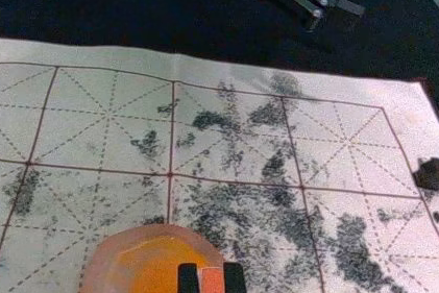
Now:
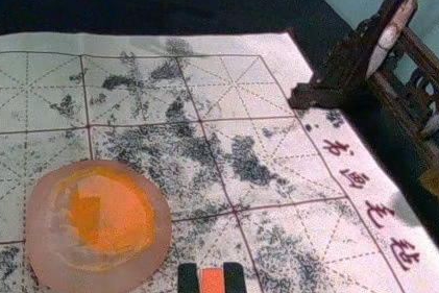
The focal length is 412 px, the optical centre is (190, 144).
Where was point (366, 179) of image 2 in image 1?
out of view
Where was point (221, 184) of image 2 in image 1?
[319, 280]
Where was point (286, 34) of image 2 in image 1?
[417, 85]
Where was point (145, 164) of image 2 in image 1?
[230, 235]
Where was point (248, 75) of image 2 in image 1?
[366, 133]
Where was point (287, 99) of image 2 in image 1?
[412, 173]
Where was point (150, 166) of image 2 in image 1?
[235, 239]
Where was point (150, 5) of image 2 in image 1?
[259, 28]
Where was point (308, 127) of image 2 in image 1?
[436, 216]
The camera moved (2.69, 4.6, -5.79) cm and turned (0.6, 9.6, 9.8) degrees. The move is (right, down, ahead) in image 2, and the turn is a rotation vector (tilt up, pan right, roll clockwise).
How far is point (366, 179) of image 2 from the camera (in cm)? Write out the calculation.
Match in image 1: out of view, so can't triangulate
Depth by eye ≈ 35.5 cm
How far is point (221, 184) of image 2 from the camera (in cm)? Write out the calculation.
Match in image 1: (319, 280)
Lens distortion: small
With the camera's turn undone = (319, 280) rotated by (-0.6, -9.6, -9.8) degrees = (267, 262)
Shift in y = 262 - 184 = 78 px
Pixels from centre = 262 - 144 = 118 px
Depth = (focal length * move down - pixels from centre * move ahead) / shift = (412 * 4.6 - 118 * (-5.79)) / 78 = (1895.2 - (-683.22)) / 78 = 2578.42 / 78 = 33.1 cm
